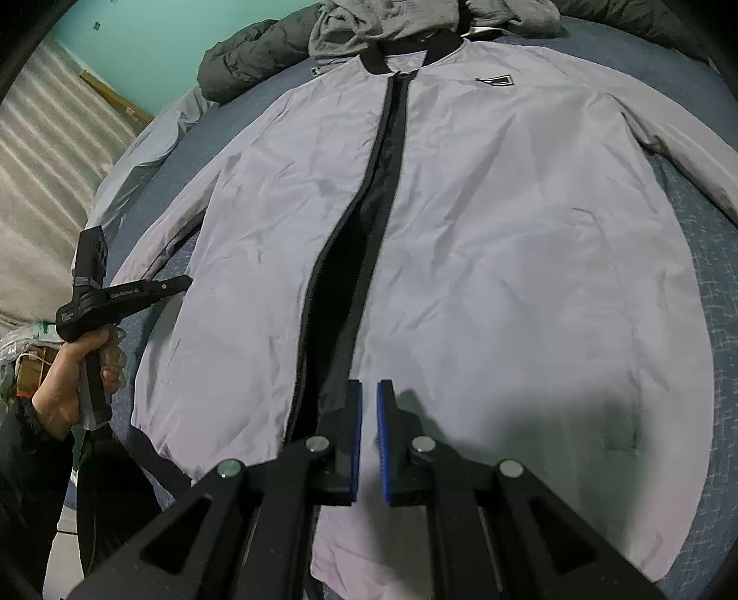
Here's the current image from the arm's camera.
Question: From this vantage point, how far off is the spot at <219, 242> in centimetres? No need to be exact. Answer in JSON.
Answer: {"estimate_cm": 28}

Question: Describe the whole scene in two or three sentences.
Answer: A pale grey zip-up jacket with a dark collar is spread out on a blue-grey fabric surface, with its front partly open. Black gripper jaws reach in from the bottom, and at the left a hand in a dark sleeve holds a black handheld device. Other bunched-up clothes lie along the far edge, near a turquoise wall.

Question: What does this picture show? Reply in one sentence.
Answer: It shows a light-coloured jacket laid flat on a blue-grey fabric surface, with a black gripper in front of it and a person's hand holding a black device at the left.

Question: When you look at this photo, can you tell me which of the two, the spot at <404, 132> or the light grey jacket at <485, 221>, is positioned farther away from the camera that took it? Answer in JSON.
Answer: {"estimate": "spot at <404, 132>"}

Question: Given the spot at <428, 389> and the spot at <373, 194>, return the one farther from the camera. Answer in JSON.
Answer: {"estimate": "spot at <373, 194>"}

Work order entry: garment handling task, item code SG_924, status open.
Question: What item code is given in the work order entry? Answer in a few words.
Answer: SG_924

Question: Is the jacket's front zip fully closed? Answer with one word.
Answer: No

